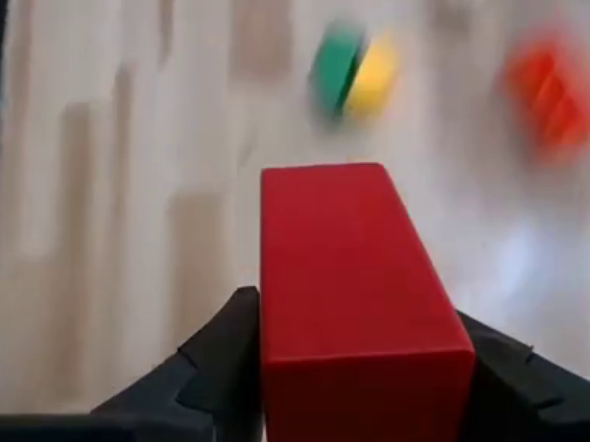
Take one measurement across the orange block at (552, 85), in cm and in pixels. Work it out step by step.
Real span ≈ 6.8 cm
Endpoints: (530, 42), (583, 144)
Span in pixels = √((583 - 530)² + (144 - 42)²) = 115 px
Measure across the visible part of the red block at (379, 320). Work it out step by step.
Real span ≈ 3.0 cm
Endpoints: (262, 328), (457, 315)
Span in pixels = √((457 - 262)² + (328 - 315)²) = 195 px
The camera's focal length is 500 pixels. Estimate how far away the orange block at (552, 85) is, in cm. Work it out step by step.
Depth = focal length · real span / span in pixels = 500 · 6.8 / 115 = 29.6 cm
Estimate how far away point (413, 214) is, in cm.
30.8
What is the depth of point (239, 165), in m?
0.336
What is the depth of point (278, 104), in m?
0.338
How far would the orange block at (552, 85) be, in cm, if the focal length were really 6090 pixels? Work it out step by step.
Depth = focal length · real span / span in pixels = 6090 · 6.8 / 115 = 360.1 cm
